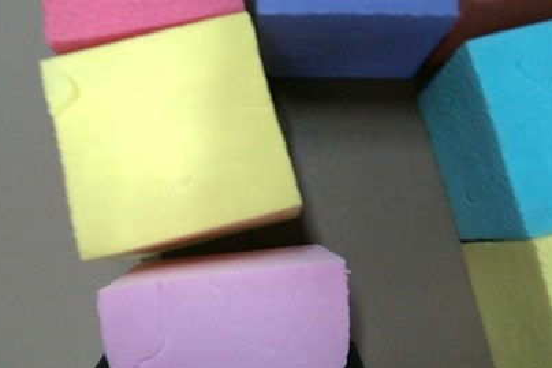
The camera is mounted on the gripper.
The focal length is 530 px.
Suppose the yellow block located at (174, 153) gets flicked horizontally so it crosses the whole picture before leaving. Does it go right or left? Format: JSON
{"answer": "right"}
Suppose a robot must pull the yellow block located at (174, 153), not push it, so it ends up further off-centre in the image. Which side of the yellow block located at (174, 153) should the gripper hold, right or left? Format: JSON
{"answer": "left"}
